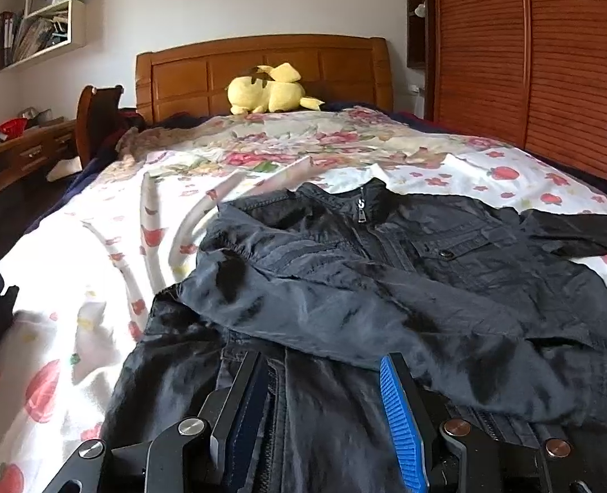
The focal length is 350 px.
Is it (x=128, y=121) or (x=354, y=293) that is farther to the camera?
(x=128, y=121)

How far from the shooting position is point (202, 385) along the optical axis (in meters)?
0.22

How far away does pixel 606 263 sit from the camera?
370 mm

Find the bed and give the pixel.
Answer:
(113, 251)

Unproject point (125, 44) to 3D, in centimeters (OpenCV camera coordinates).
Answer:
(-100.6, -114.5, 152.0)

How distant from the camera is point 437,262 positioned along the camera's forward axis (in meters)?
0.41

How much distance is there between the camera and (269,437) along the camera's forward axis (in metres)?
0.18

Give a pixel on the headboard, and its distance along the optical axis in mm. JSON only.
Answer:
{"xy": [190, 82], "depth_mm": 1630}

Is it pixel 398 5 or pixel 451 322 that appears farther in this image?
pixel 398 5

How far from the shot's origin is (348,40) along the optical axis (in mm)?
1745

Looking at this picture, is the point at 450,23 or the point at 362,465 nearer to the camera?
the point at 362,465

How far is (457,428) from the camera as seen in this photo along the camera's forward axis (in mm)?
70

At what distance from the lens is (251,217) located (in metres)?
0.49

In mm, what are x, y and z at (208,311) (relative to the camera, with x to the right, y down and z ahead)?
(-89, 60, 315)

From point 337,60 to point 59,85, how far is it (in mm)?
1636

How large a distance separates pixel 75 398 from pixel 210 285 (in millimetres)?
176

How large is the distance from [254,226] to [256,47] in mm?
1617

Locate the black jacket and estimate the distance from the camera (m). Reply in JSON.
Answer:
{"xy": [383, 285], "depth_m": 0.335}

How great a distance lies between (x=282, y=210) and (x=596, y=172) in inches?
36.26

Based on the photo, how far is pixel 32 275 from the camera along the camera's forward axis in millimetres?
418
